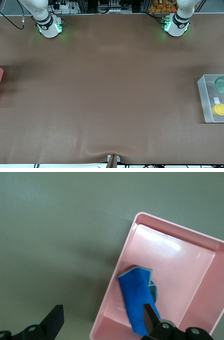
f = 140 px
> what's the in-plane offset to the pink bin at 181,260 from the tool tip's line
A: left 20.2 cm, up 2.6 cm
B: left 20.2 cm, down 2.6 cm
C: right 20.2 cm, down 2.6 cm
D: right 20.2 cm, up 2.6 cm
D
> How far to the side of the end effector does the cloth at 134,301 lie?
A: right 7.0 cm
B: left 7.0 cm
A
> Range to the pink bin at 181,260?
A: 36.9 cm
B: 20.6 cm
A
